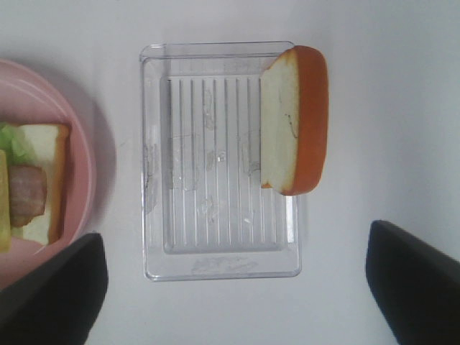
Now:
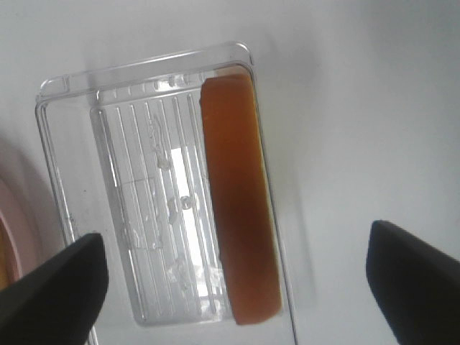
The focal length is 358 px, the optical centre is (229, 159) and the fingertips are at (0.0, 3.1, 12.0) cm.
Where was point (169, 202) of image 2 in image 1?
[208, 154]
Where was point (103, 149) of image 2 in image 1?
[165, 109]
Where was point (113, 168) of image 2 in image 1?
[169, 124]
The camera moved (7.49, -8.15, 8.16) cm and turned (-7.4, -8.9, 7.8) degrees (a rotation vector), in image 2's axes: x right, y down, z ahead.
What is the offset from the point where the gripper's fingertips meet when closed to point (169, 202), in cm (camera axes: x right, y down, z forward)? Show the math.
Match in image 1: (208, 154)
Lens distortion: small
With the camera's turn undone = (208, 154) rotated by (7.4, 8.9, -7.8) degrees = (260, 107)
Parallax in y = 107 - 202 = -95 px
Pixels from centre = 107 - 159 = -52 px
Depth = (focal length * move down - pixels from centre * move ahead) / parallax = (358 * (-8.15) - (-52) * 8.16) / (-95) = (-2917.7 - (-424.32)) / (-95) = -2493.38 / (-95) = 26.2 cm
Right of the camera = (x - centre x) * depth / focal length = (169 - 229) * 26.2 / 358 = -4.4 cm
Down from the camera = (y - centre y) * depth / focal length = (202 - 159) * 26.2 / 358 = 3.1 cm
From the fingertips = (right, down, depth) - fingertips = (-4.4, 3.1, 26.2) - (0.0, 3.1, 12.0) = (-4.4, 0.0, 14.2) cm
Would the fingertips close on that exact spot? no
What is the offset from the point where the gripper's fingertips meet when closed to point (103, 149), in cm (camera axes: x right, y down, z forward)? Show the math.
Match in image 1: (165, 109)
Lens distortion: small
With the camera's turn undone = (165, 109) rotated by (7.4, 8.9, -7.8) degrees = (211, 68)
Parallax in x = 211 - 103 = 108 px
Pixels from centre = 211 - 229 = -18 px
Depth = (focal length * move right - pixels from centre * move ahead) / parallax = (358 * 7.49 - (-18) * 8.16) / 108 = (2681.42 - (-146.88)) / 108 = 2828.3 / 108 = 26.2 cm
Right of the camera = (x - centre x) * depth / focal length = (103 - 229) * 26.2 / 358 = -9.2 cm
Down from the camera = (y - centre y) * depth / focal length = (149 - 159) * 26.2 / 358 = -0.7 cm
From the fingertips = (right, down, depth) - fingertips = (-9.2, -0.7, 26.2) - (0.0, 3.1, 12.0) = (-9.2, -3.8, 14.2) cm
Would the fingertips close on that exact spot? no
